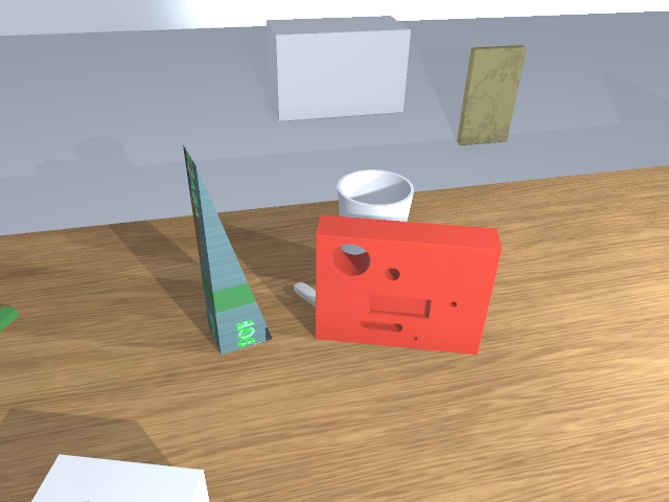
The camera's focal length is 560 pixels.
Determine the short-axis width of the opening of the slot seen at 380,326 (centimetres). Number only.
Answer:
1
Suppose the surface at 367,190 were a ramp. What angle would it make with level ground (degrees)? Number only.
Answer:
84
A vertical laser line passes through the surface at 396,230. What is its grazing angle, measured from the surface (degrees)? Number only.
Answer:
90
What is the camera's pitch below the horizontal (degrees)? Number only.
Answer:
35
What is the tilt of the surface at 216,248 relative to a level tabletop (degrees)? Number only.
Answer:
90
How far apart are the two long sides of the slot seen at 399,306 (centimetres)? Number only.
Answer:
2
